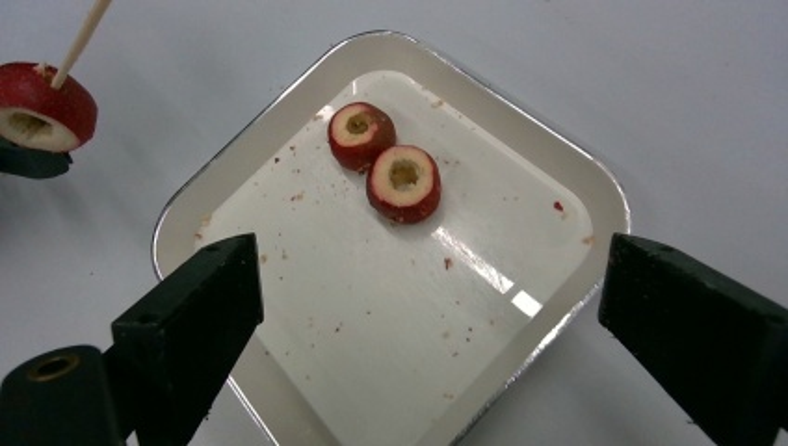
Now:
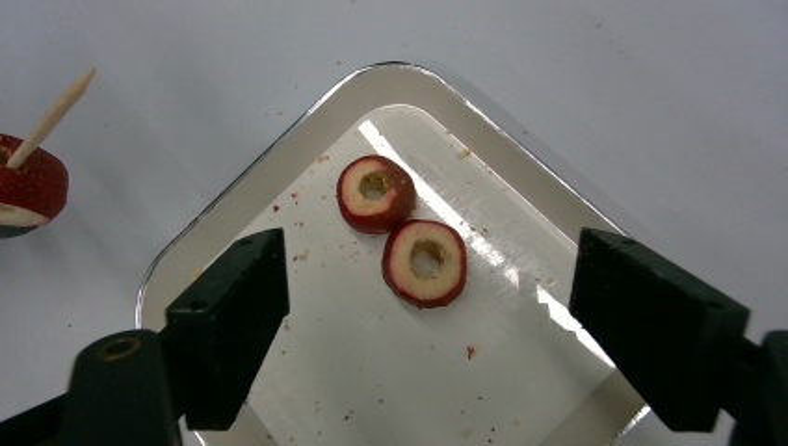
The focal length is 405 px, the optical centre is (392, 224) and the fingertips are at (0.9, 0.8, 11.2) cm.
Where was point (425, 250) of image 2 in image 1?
[404, 177]
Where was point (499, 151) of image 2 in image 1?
[467, 96]
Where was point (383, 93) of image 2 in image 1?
[367, 60]
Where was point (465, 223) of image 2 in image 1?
[440, 158]
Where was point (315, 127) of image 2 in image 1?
[309, 90]
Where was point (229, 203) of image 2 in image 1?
[236, 151]
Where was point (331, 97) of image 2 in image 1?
[323, 62]
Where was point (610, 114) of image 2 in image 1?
[563, 65]
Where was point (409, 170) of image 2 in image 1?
[390, 116]
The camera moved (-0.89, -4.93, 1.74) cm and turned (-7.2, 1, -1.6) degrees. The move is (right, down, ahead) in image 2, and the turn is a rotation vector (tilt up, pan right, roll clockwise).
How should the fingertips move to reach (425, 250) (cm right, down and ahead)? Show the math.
Match in image 1: (404, 177)
Lens distortion: small
Without the rotation = (404, 177) rotated by (7.2, -1, 1.6) degrees = (399, 125)
Shift in y = 125 - 250 = -125 px
Pixels from centre = 125 - 224 = -99 px
Depth = (focal length * move down - pixels from centre * move ahead) / shift = (405 * (-4.93) - (-99) * 1.74) / (-125) = (-1996.65 - (-172.26)) / (-125) = -1824.39 / (-125) = 14.6 cm
Right of the camera = (x - centre x) * depth / focal length = (425 - 392) * 14.6 / 405 = 1.2 cm
Down from the camera = (y - centre y) * depth / focal length = (250 - 224) * 14.6 / 405 = 0.9 cm
Offset = (right, down, depth) - fingertips = (1.2, 0.9, 14.6) - (0.9, 0.8, 11.2) = (0.3, 0.1, 3.4) cm
Would closing now pinch that exact spot? no
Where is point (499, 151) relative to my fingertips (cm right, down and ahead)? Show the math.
Match in image 1: (467, 96)
Lens distortion: small
Without the rotation = (467, 96) rotated by (7.2, -1, 1.6) degrees = (468, 40)
Shift in y = 40 - 151 = -111 px
Pixels from centre = 40 - 224 = -184 px
Depth = (focal length * move down - pixels from centre * move ahead) / shift = (405 * (-4.93) - (-184) * 1.74) / (-111) = (-1996.65 - (-320.16)) / (-111) = -1676.49 / (-111) = 15.1 cm
Right of the camera = (x - centre x) * depth / focal length = (499 - 392) * 15.1 / 405 = 4.0 cm
Down from the camera = (y - centre y) * depth / focal length = (151 - 224) * 15.1 / 405 = -2.7 cm
Offset = (right, down, depth) - fingertips = (4.0, -2.7, 15.1) - (0.9, 0.8, 11.2) = (3.1, -3.5, 3.9) cm
Would closing now pinch that exact spot? no
